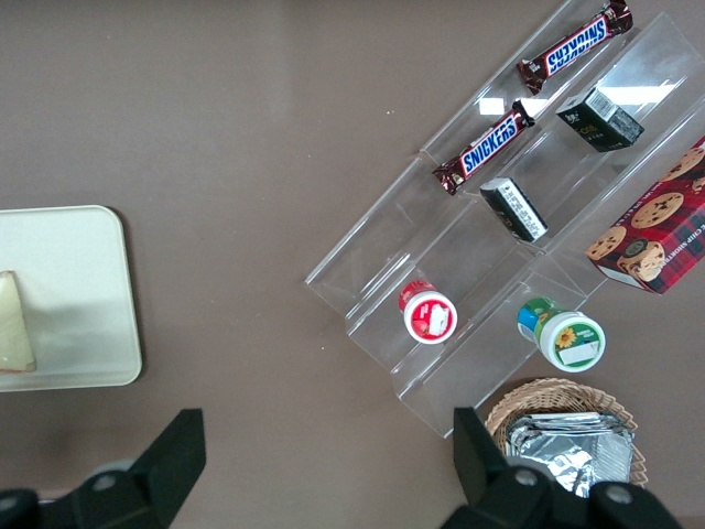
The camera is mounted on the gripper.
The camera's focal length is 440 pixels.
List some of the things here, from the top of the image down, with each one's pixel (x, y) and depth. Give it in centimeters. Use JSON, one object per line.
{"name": "small black box", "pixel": [607, 127], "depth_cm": 44.0}
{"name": "chocolate candy bar", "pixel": [456, 171], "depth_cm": 49.5}
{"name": "small black box", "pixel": [502, 194], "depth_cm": 43.8}
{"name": "clear plastic organizer", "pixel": [415, 229], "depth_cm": 59.7}
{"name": "white green lidded container", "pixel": [430, 317], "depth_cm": 40.1}
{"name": "white green lidded container", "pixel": [573, 342], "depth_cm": 38.4}
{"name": "wicker basket", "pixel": [549, 395], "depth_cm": 61.1}

